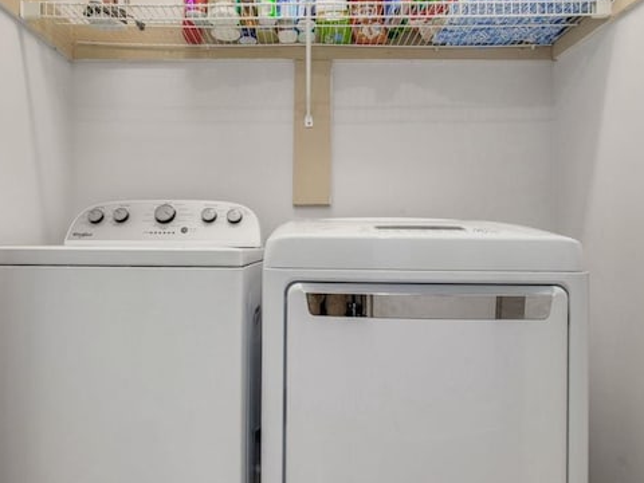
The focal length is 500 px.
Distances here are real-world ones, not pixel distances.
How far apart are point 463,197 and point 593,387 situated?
2.37 ft

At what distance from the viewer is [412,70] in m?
1.81

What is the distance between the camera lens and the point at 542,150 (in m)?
1.83

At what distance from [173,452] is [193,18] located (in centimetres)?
124

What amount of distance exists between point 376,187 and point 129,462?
3.85 ft

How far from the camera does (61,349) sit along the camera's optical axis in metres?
1.04

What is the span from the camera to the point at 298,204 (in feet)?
5.85

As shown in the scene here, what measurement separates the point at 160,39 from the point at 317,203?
0.79 meters

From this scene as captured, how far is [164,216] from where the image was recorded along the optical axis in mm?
1584

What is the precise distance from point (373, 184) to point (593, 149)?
2.23 ft

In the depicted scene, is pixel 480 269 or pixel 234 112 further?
pixel 234 112

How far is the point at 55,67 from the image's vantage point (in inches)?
64.0

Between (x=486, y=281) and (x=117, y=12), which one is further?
(x=117, y=12)

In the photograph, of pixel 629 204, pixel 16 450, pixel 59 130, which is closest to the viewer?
pixel 16 450

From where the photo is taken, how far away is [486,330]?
1.05 m

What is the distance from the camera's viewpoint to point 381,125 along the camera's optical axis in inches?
71.1

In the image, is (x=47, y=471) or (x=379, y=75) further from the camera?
(x=379, y=75)

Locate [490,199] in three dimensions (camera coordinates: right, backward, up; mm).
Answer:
(593, -1826, 149)

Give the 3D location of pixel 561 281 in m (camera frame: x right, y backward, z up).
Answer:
(0.48, -1.05, -0.08)

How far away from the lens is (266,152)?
5.88 ft

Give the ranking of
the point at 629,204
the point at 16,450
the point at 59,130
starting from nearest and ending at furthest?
the point at 16,450 → the point at 629,204 → the point at 59,130

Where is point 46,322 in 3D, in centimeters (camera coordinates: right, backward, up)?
(-59, -104, -17)

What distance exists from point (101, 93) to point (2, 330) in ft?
3.38
